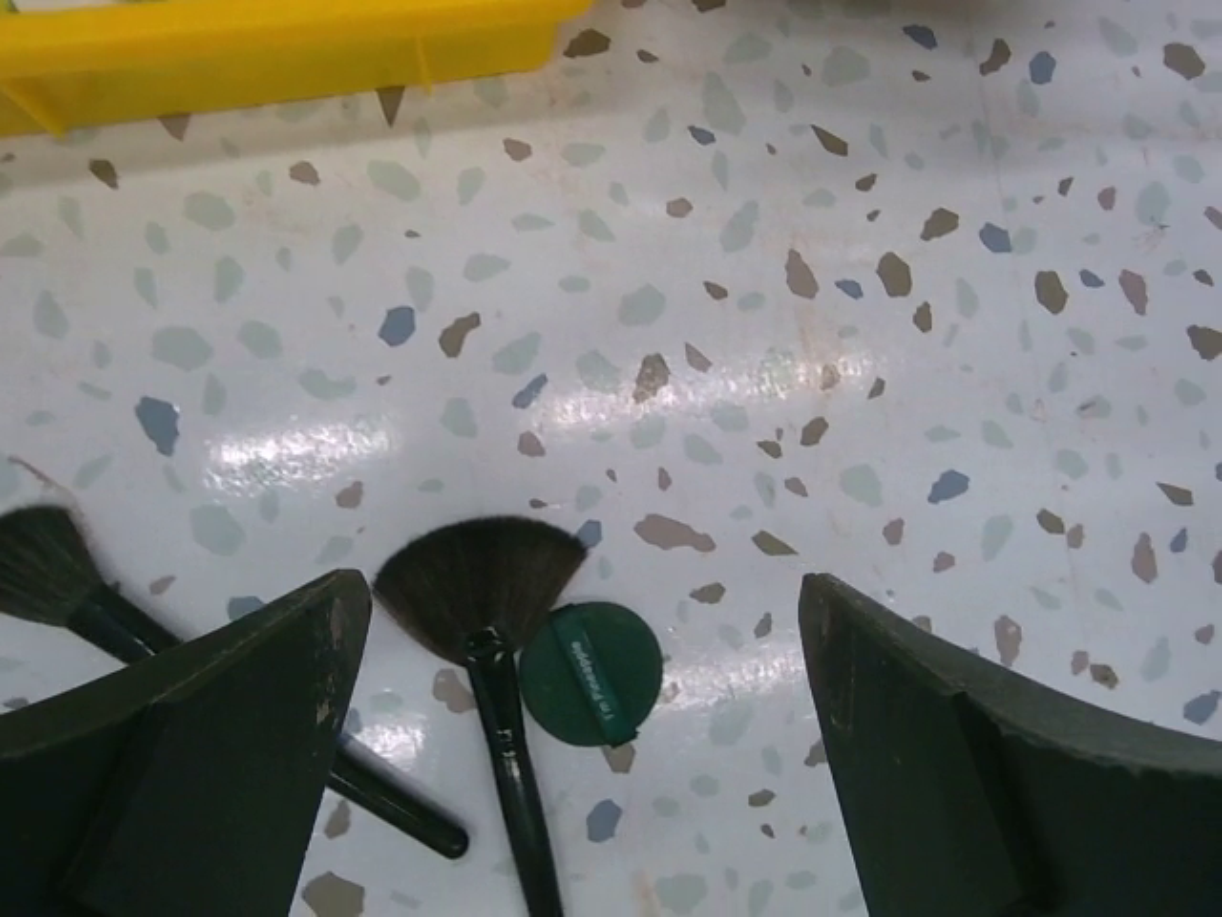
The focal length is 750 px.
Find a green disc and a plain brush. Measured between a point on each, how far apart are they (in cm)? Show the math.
Green disc: pixel (592, 667), depth ~ 26.4 cm
Plain brush: pixel (52, 583), depth ~ 24.1 cm
Gap across the image ~ 17.9 cm
Depth gap = 26.4 - 24.1 = 2.3 cm
Straight-line distance = sqrt(gap across the image**2 + depth gap**2) = sqrt(17.9**2 + 2.3**2) = 18.0 cm
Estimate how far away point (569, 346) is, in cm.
28.2
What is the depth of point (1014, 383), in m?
0.308
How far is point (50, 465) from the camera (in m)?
0.253
